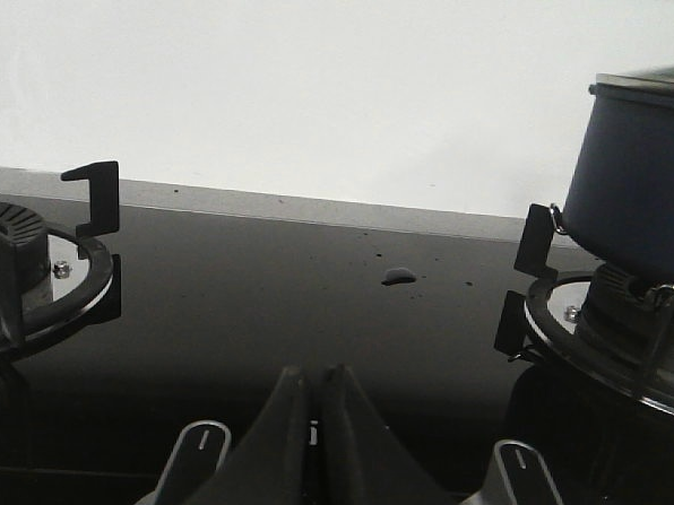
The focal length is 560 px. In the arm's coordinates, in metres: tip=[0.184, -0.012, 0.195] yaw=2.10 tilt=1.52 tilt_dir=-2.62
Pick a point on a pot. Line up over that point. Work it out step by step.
Pot: pixel (629, 182)
Going straight down, the gripper lands: below the picture
Offset right in the picture ≈ 0.155 m
Offset up in the picture ≈ 0.172 m
Picture right, in the arm's axes = (cos(yaw), sin(yaw)) = (cos(2.10), sin(2.10)) = (-0.505, 0.863)
Picture up, in the arm's axes = (-sin(yaw), cos(yaw)) = (-0.863, -0.505)
Move = offset right × picture right + offset up × picture up = 0.155 × (-0.505, 0.863) + 0.172 × (-0.863, -0.505) = (-0.227, 0.047) m
Target = tip + move = (0.184, -0.012) + (-0.227, 0.047) = (-0.043, 0.035) m
Length of the move = √((-0.227)² + 0.047²) = 0.232 m
Lined up to begin with (within 0.02 m)? 0.232 ≥ 0.02, so no
